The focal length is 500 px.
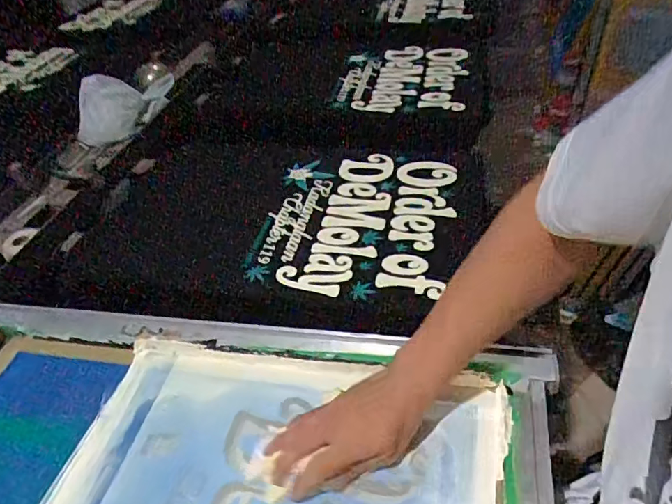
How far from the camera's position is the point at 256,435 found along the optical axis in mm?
544

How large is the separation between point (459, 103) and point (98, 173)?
2.612 feet

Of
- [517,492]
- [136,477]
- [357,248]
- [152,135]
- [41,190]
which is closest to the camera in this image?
[517,492]

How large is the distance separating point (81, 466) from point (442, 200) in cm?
63.7

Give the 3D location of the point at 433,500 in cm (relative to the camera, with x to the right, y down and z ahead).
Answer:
(9.1, 23.1, 46.0)

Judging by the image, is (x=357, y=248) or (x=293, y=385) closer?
(x=293, y=385)

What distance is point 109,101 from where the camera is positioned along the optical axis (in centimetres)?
109.8

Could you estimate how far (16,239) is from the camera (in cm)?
87.1

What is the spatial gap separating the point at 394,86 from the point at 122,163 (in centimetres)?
64.8

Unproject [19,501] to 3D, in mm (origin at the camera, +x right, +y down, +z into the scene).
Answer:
(-362, 286, 569)

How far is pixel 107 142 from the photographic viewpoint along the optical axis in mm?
1101

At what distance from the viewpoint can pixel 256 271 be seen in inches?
29.76

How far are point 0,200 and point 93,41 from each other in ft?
4.301

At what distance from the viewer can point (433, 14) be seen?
3.755 feet

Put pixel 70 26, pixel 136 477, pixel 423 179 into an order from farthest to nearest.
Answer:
1. pixel 70 26
2. pixel 423 179
3. pixel 136 477

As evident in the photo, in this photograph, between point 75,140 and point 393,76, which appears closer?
point 75,140

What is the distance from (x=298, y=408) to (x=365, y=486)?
11.0cm

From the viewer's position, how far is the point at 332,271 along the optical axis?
0.744 meters

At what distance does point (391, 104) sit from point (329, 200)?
1.312 feet

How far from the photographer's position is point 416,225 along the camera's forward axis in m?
0.798

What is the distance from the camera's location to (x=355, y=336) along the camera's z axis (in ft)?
1.897

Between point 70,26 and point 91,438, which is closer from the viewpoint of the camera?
point 91,438

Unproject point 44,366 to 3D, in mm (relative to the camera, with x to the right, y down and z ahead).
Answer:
(-392, 154, 667)
